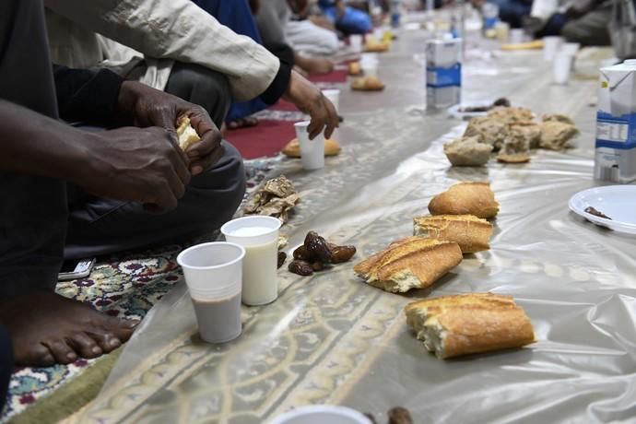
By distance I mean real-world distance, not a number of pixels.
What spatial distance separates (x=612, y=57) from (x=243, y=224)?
132 inches

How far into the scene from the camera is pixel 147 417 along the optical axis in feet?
2.57

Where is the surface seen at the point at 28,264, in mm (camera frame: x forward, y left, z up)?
(1033, 461, -83)

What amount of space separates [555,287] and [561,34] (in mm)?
4031

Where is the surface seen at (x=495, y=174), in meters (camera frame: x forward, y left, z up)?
(1.70, -0.46, 0.10)

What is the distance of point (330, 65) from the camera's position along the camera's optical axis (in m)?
3.78

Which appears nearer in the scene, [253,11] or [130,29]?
[130,29]

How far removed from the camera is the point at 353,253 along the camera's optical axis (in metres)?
1.21

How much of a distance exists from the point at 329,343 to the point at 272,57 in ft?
2.79

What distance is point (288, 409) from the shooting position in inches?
31.0

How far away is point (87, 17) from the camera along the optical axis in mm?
1338

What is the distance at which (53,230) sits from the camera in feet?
3.49

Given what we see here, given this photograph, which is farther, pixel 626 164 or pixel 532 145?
pixel 532 145

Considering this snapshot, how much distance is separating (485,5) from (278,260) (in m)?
5.20

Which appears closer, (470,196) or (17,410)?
(17,410)

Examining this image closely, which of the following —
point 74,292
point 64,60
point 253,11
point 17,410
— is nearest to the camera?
point 17,410

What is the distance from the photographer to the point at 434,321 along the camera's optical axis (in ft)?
2.87

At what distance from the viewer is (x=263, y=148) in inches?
84.5

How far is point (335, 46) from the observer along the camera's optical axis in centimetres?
429

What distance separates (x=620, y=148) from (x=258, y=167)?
96cm

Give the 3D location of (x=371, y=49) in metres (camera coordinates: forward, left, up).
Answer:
(4.66, -0.39, 1.17)

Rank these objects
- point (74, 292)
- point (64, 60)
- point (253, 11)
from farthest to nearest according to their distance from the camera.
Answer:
point (253, 11)
point (64, 60)
point (74, 292)

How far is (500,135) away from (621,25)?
70.0 inches
